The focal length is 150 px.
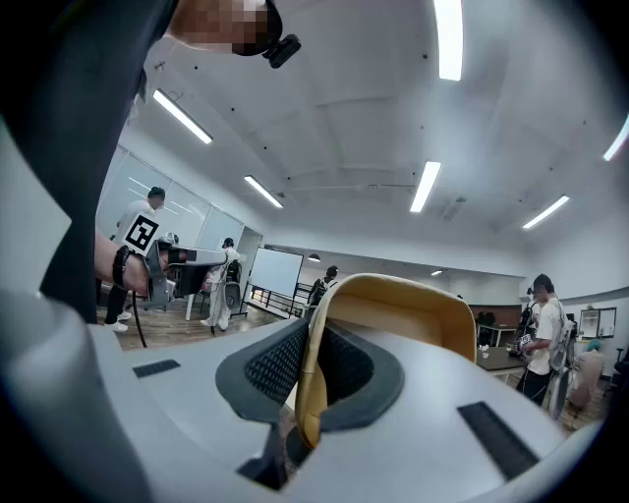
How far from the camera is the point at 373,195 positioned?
3.66m

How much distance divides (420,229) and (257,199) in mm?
4953

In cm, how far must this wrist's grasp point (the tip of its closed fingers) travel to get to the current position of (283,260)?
314.8

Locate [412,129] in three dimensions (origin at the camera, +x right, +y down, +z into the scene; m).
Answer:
(1.548, -1.913, 1.734)

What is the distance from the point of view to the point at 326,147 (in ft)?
8.75

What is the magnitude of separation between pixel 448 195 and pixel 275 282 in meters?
4.34

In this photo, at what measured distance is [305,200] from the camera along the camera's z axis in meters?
4.93

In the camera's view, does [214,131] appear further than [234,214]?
No

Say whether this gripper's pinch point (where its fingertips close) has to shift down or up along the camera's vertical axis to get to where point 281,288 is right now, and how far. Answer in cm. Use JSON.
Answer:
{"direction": "down", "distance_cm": 77.1}

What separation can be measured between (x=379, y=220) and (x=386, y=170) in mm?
1470

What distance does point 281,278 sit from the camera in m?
3.08

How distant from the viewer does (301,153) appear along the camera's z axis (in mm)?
2980

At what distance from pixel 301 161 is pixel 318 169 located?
0.46 meters

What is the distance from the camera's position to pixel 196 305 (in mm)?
2884

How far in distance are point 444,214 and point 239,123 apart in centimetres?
519.1

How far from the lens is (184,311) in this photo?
2324 mm

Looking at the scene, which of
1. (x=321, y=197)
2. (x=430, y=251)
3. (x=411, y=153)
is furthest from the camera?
(x=321, y=197)

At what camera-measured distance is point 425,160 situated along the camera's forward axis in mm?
2191

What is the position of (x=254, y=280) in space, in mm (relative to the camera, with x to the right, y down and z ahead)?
(-1429, 738, 3301)

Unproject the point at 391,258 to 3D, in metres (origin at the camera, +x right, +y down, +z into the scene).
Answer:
(1.939, 0.250, 3.525)

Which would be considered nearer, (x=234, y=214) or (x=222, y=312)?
(x=222, y=312)

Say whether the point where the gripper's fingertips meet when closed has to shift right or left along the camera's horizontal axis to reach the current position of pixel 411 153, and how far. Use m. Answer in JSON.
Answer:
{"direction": "right", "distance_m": 1.777}

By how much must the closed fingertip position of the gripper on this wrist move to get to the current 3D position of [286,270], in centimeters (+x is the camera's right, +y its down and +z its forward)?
(-59.8, 40.5, 298.3)

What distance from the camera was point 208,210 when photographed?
3279mm

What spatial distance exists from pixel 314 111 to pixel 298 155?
1175mm

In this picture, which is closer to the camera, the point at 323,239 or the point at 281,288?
the point at 281,288

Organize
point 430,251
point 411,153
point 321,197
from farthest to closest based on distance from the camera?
point 321,197
point 430,251
point 411,153
